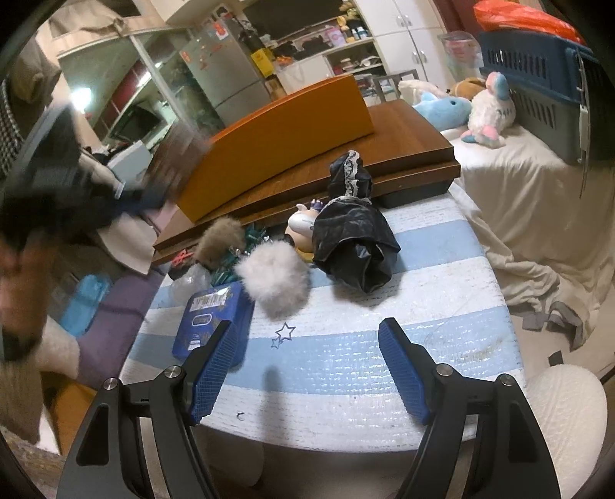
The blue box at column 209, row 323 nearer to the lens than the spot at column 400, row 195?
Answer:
Yep.
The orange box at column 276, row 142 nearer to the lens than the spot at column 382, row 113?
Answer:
Yep.
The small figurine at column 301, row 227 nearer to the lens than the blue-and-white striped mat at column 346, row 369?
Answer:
Nope.
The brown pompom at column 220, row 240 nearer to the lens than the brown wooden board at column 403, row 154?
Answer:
Nope.
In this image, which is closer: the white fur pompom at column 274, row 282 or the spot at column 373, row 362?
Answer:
spot at column 373, row 362
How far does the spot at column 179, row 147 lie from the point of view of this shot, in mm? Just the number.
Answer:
146
